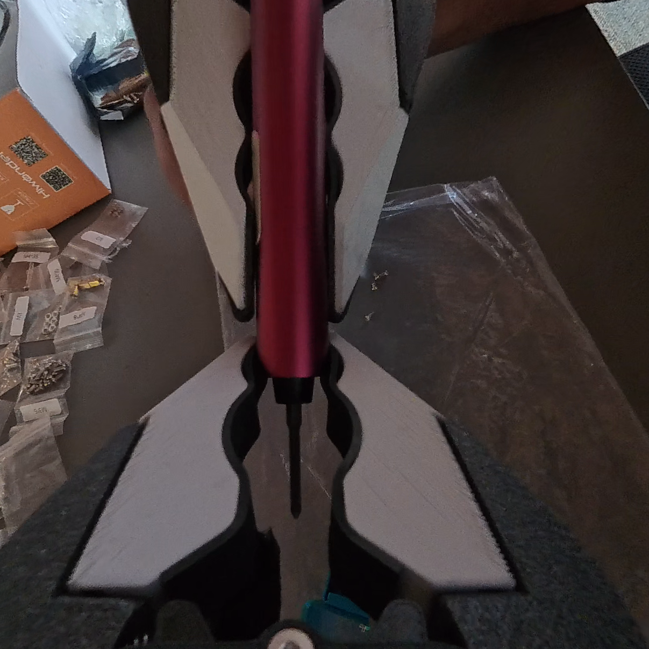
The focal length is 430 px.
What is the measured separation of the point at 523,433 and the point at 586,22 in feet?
0.881

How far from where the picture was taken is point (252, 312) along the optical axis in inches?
4.85

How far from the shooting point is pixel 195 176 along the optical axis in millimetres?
126

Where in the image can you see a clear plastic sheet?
[507, 361]

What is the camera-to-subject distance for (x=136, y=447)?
0.082 metres

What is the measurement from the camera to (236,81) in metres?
0.135

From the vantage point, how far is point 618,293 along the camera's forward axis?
0.213 metres

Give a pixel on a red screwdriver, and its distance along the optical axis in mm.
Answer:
(286,138), 114 mm

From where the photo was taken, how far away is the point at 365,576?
68 millimetres

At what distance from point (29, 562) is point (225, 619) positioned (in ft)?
0.486

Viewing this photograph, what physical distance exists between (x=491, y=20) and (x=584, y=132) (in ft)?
0.295

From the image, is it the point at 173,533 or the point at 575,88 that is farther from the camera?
the point at 575,88

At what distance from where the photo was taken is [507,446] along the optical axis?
0.189 meters

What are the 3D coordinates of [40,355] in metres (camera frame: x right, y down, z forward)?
(-0.198, 0.023, 0.287)

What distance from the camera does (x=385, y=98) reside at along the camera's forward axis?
14.0cm

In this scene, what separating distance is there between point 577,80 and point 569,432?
214 millimetres

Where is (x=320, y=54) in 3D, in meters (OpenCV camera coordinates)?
(-0.002, -0.067, 0.120)
